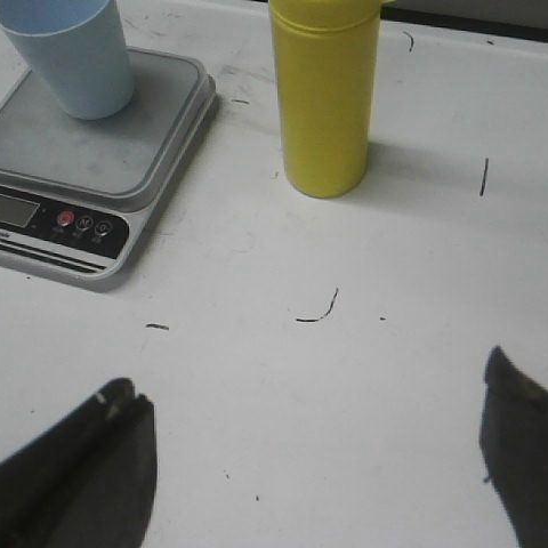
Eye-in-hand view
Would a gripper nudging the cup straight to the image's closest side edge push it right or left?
Left.
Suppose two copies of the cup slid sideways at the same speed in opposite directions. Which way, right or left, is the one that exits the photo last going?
Right.
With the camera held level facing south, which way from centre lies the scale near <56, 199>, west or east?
East.
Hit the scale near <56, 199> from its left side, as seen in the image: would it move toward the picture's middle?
Yes.
